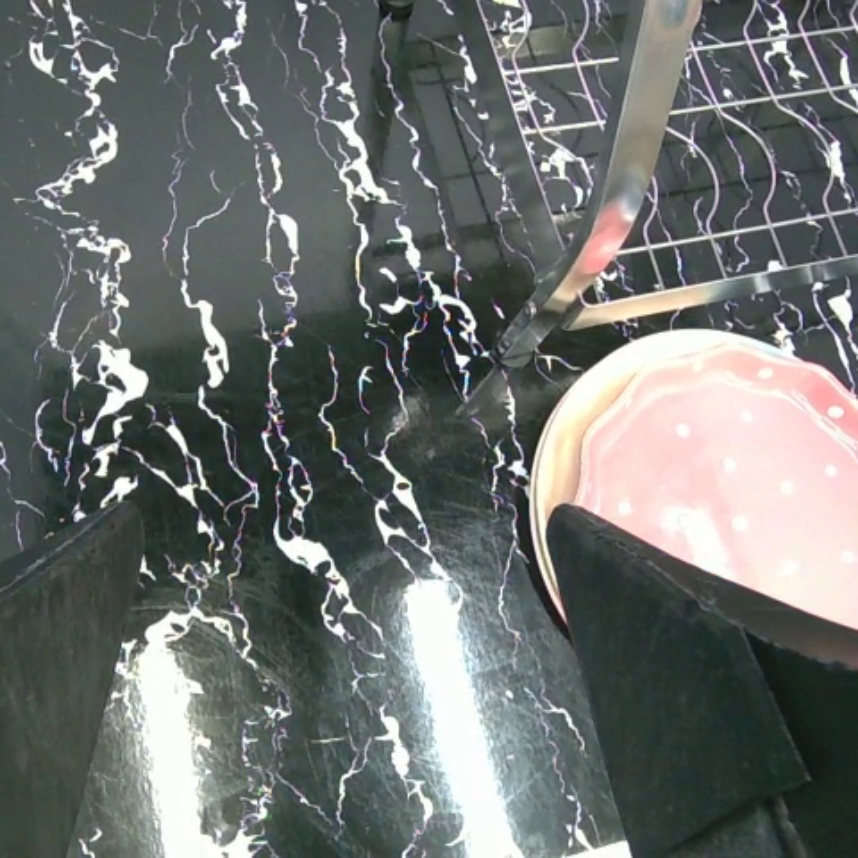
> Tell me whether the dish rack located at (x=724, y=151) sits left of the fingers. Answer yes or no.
No
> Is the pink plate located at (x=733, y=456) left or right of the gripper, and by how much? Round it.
20 centimeters to the right
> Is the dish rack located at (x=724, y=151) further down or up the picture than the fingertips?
Up
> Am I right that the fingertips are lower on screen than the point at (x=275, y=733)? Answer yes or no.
No
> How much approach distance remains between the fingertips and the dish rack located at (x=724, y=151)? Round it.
Approximately 36 centimeters
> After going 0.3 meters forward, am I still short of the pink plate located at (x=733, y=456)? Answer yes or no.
No
